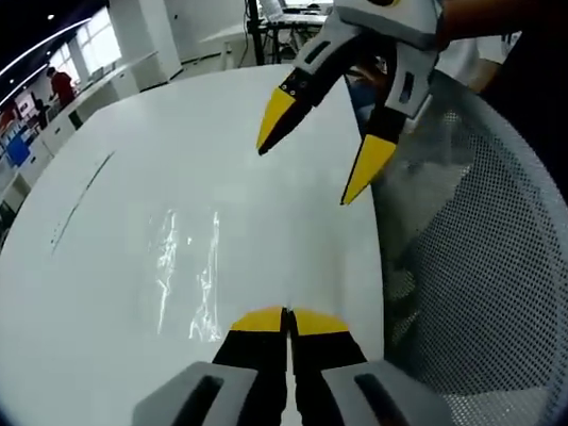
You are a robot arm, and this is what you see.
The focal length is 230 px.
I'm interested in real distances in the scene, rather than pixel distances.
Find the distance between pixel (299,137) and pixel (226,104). 23.7 centimeters
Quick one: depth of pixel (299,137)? 35.6 centimeters
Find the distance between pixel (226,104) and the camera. 47.2 centimeters
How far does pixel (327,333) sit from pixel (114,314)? 27.6 centimeters
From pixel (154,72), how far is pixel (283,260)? 416.0 centimeters
